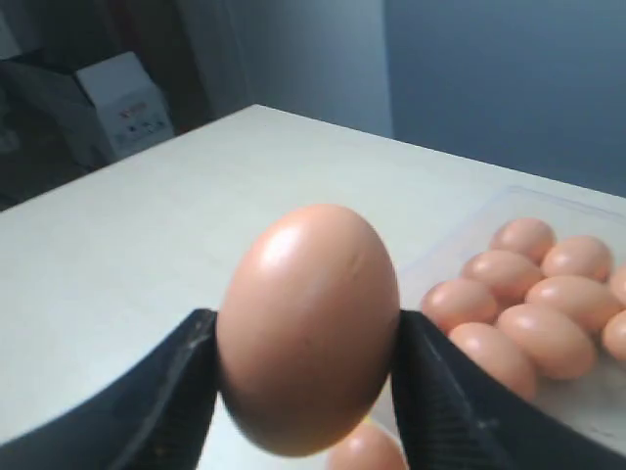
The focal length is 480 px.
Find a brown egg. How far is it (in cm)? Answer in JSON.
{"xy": [309, 315], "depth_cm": 9.8}
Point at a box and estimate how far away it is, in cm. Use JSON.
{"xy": [108, 107], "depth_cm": 145.0}
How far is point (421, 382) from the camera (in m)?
0.096
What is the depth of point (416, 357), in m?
0.099
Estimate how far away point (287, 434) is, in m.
0.100
